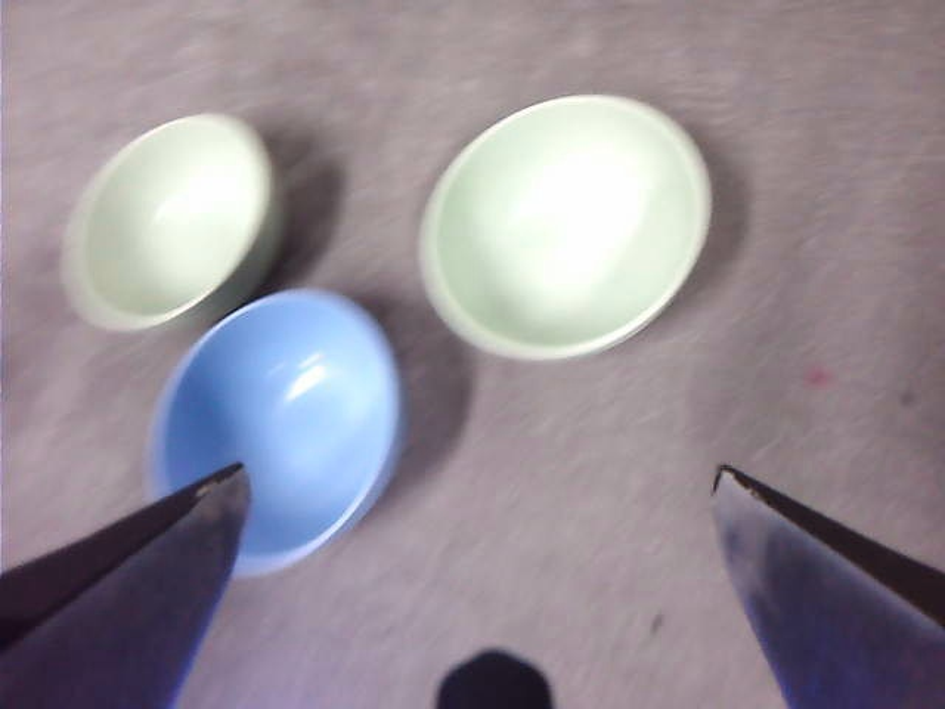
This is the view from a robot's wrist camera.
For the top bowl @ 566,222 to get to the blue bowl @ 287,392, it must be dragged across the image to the left.
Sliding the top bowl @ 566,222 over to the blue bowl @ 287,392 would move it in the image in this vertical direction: down.
